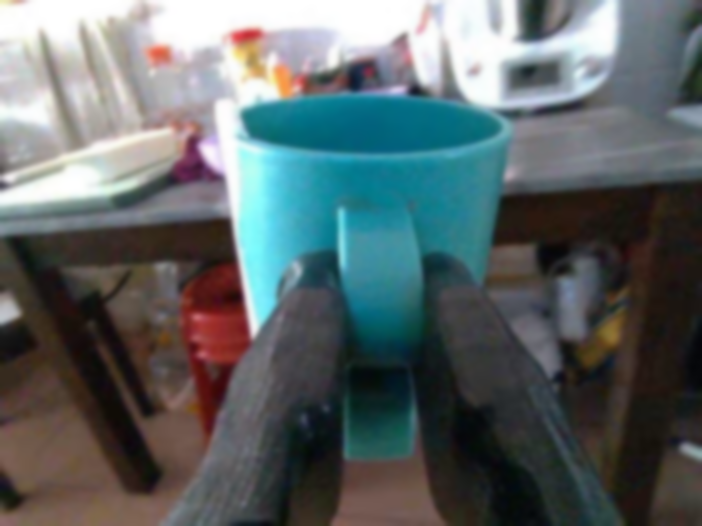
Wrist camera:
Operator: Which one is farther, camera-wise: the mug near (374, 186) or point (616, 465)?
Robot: point (616, 465)
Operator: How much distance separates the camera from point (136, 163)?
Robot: ~77.7 cm
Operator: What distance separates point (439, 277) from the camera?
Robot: ~8.2 cm
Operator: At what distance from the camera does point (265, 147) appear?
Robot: ~9.8 cm
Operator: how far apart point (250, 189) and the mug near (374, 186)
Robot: ~3.3 cm
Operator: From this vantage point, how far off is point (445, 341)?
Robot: ~6.5 cm
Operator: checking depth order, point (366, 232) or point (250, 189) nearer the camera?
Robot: point (366, 232)
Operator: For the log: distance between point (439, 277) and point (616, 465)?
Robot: ~77.8 cm
